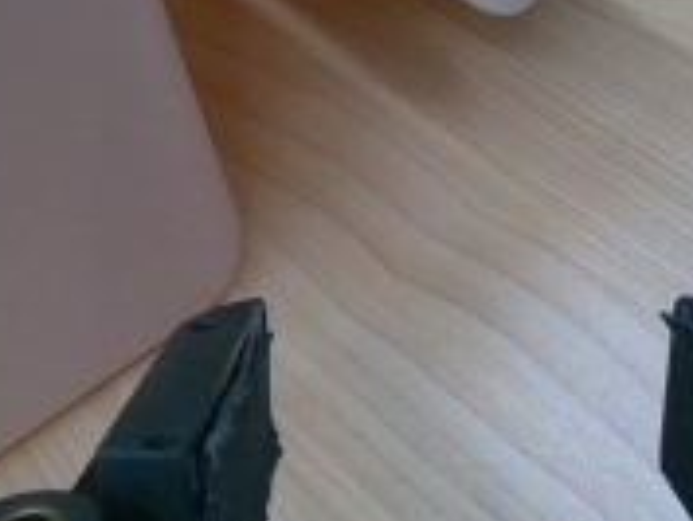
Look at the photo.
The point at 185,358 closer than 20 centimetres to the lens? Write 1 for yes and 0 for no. 1
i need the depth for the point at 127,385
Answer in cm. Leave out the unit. 20.1
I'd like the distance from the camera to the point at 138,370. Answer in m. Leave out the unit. 0.202
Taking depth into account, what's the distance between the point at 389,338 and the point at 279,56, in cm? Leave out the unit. 10.3
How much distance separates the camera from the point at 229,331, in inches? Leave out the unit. 3.8
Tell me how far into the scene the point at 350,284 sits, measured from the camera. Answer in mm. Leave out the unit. 209
